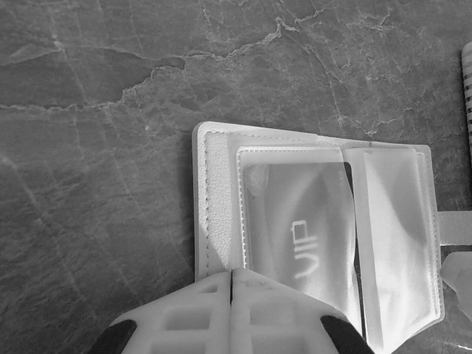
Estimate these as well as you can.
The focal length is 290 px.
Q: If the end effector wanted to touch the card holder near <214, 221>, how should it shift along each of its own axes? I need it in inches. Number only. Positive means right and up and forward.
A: [-0.3, +0.8, +0.3]
